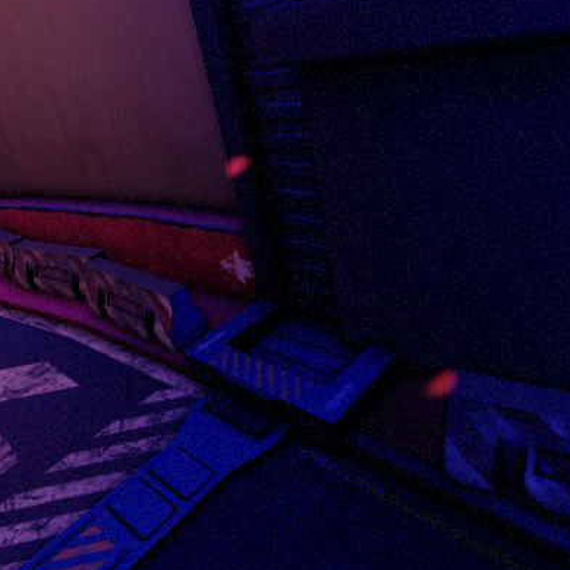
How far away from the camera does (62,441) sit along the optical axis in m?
5.95

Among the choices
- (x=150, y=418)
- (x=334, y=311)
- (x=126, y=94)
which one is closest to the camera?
(x=150, y=418)

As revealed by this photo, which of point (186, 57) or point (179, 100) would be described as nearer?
point (186, 57)

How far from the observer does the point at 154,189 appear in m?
9.01

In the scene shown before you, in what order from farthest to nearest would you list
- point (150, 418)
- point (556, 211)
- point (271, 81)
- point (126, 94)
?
point (126, 94)
point (150, 418)
point (271, 81)
point (556, 211)

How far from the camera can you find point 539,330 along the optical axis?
4100 millimetres

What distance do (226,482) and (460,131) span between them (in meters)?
4.02

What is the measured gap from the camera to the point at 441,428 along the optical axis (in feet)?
15.2

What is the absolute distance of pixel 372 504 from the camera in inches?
170

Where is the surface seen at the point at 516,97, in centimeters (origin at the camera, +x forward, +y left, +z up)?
(333, -175, 142)

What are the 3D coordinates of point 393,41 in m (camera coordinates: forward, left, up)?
(3.49, -0.85, 1.90)

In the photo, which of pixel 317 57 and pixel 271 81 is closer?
pixel 317 57

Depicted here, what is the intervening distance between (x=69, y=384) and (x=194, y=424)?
2.42 metres

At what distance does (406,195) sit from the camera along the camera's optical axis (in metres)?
4.39

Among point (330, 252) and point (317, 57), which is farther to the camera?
point (330, 252)

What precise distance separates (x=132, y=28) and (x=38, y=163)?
4.80 metres

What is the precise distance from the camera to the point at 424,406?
16.2ft

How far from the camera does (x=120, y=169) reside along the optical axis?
928 centimetres

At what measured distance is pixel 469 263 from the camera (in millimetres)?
4270

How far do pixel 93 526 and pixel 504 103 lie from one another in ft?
17.0

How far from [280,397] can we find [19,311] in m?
6.60

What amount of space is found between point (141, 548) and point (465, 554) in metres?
2.77

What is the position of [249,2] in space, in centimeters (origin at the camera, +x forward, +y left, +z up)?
(502, 37, 311)
